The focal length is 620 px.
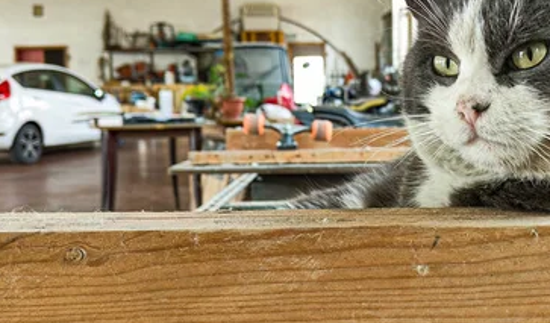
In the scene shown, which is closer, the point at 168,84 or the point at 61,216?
the point at 61,216

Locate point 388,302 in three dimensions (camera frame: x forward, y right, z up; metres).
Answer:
(0.53, 0.10, -0.12)

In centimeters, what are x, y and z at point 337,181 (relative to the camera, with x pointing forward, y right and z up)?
(254, 26, -8)

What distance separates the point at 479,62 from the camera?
751 millimetres

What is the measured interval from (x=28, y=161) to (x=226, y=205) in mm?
7226

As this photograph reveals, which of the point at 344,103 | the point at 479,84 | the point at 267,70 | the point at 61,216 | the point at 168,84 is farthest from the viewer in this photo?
the point at 168,84

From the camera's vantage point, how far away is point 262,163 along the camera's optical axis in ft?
7.70

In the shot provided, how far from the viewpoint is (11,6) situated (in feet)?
45.9

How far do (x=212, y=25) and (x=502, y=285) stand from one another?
13407 millimetres

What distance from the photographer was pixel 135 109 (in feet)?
26.6

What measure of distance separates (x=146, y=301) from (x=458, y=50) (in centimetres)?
50

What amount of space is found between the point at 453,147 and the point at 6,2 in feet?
49.1

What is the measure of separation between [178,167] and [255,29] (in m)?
11.3

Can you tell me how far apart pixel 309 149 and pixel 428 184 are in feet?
5.31

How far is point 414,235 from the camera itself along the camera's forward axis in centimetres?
52

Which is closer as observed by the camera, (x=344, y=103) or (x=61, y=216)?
(x=61, y=216)

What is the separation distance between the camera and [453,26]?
804 millimetres

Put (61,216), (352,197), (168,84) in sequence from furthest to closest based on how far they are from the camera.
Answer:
(168,84) > (352,197) > (61,216)

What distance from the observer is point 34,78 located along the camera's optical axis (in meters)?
8.59

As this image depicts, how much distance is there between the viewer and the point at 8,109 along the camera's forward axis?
783 cm

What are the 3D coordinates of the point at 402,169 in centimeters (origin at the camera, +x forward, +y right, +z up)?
(108, 23, -1)

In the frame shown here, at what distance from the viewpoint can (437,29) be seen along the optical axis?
34.2 inches

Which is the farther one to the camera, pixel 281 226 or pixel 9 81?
pixel 9 81
